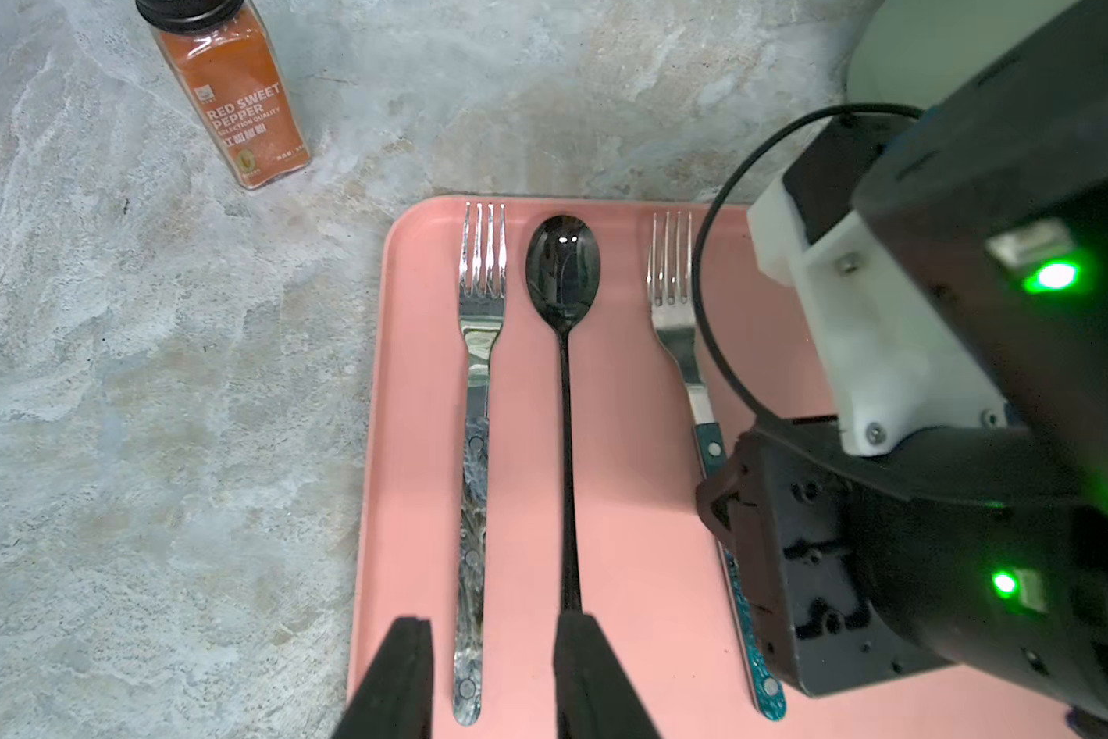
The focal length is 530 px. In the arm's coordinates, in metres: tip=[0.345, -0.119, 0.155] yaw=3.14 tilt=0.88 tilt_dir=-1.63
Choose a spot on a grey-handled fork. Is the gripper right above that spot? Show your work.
Grey-handled fork: pixel (478, 368)
Spot straight below the gripper: (476, 604)
Gap right in the image ≈ 0.001 m
Gap up in the image ≈ 0.099 m
Image right, in the arm's axes = (cos(yaw), sin(yaw)) = (cos(3.14), sin(3.14)) = (-1.000, 0.002)
Image up, in the arm's axes = (-sin(yaw), cos(yaw)) = (-0.002, -1.000)
Move = gap right × image right + gap up × image up = 0.001 × (-1.000, 0.002) + 0.099 × (-0.002, -1.000) = (-0.001, -0.099) m
New position = tip + move = (0.345, -0.119) + (-0.001, -0.099) = (0.344, -0.218) m
Length of the move = √((-0.001)² + (-0.099)²) = 0.099 m
Lined up (within 0.02 m)? 0.099 ≥ 0.02, so no
